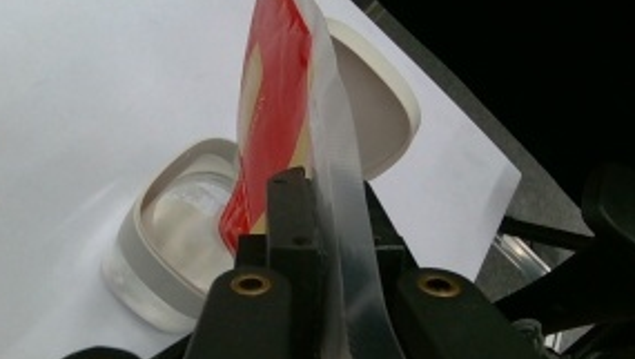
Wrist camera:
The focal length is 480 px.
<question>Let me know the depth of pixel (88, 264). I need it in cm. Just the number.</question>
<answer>27.4</answer>
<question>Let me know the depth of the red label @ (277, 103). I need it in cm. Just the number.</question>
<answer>13.8</answer>
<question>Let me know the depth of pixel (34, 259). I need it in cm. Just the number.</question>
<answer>25.9</answer>
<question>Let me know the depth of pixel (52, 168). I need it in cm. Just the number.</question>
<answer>28.4</answer>
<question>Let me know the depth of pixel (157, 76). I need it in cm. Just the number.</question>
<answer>34.9</answer>
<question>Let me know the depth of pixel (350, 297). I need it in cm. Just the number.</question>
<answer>7.8</answer>
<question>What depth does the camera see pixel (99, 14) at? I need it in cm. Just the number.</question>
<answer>34.4</answer>
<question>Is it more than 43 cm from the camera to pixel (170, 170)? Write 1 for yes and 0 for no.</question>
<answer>0</answer>
